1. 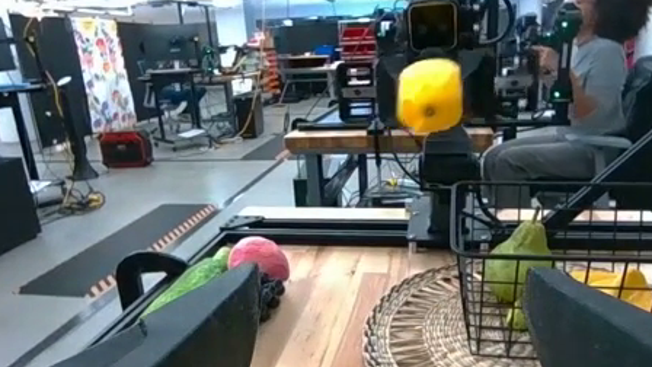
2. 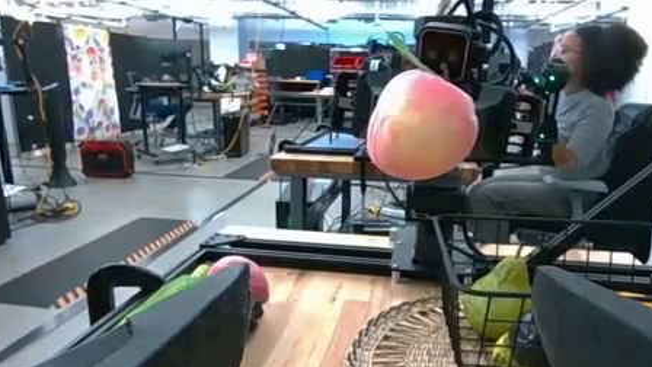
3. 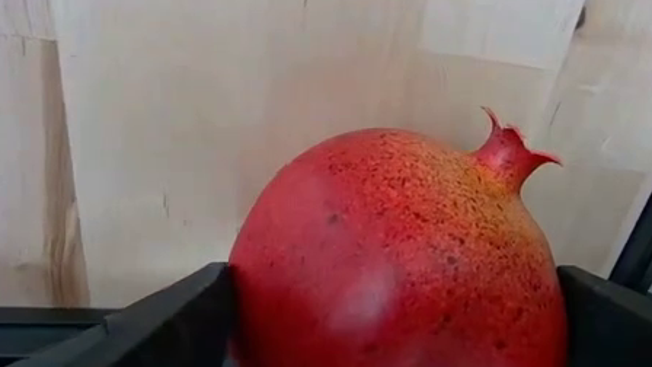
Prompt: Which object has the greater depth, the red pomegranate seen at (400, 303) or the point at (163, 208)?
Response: the point at (163, 208)

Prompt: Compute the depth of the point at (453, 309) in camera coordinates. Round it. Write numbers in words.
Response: three inches

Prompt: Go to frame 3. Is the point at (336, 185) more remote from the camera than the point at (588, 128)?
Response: no

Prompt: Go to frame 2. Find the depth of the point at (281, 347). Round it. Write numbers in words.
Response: twenty-one inches

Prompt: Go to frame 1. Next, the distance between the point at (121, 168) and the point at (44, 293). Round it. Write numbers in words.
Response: one hundred nine inches

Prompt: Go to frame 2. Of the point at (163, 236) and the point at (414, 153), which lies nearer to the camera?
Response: the point at (414, 153)

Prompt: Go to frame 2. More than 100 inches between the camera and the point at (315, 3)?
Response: yes

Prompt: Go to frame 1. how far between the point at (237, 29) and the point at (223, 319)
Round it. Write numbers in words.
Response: two hundred thirty inches

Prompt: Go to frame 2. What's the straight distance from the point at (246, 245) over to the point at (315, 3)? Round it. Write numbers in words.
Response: one hundred ninety-three inches

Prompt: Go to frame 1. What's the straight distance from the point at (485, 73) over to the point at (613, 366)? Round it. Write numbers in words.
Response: fifteen inches

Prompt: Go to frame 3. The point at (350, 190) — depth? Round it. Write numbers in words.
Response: three inches

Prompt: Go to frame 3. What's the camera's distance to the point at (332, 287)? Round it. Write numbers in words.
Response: three inches

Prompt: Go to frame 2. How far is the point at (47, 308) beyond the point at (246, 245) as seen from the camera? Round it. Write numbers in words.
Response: sixty-one inches

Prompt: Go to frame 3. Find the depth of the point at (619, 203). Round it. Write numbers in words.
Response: six inches

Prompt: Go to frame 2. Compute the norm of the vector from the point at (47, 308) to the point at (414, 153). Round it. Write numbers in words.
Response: one hundred inches

